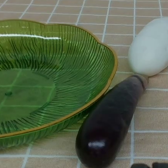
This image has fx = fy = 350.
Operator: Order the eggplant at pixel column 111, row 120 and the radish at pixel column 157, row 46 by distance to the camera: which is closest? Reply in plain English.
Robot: Looks like the eggplant.
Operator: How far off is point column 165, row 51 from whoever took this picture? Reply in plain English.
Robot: Its depth is about 42.5 cm.
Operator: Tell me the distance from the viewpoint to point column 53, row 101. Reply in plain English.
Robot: Its depth is about 39.8 cm.
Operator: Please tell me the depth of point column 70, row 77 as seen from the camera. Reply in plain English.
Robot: The camera is 44.0 cm from point column 70, row 77.
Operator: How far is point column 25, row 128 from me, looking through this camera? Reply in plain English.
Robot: 36.2 cm.
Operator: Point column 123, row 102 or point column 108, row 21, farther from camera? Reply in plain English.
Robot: The more distant is point column 108, row 21.
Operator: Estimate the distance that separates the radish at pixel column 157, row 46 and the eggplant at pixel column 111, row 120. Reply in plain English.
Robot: I'd say 15.6 cm.
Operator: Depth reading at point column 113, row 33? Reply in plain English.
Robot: Point column 113, row 33 sits about 55.2 cm away.
